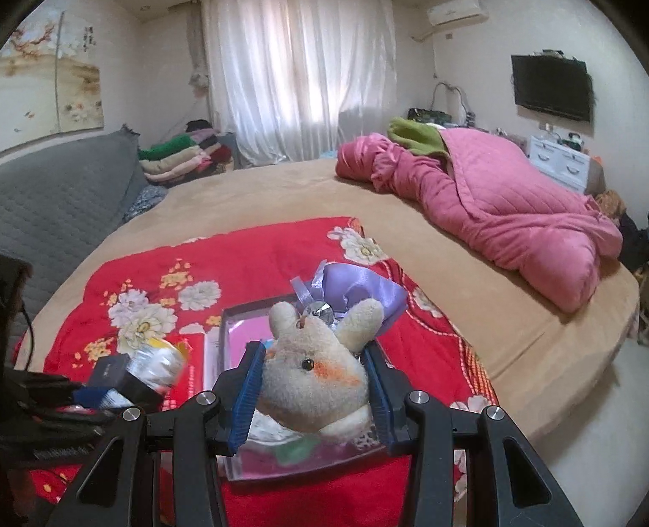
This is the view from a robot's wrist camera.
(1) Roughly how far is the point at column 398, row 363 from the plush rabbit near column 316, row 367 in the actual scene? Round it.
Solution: 0.3 m
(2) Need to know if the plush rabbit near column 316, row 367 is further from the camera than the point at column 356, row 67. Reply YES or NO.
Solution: NO
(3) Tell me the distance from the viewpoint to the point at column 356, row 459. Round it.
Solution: 0.2 m
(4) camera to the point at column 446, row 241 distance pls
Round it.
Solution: 0.7 m
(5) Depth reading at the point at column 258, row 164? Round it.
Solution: 2.5 m
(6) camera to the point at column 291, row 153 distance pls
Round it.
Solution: 2.7 m
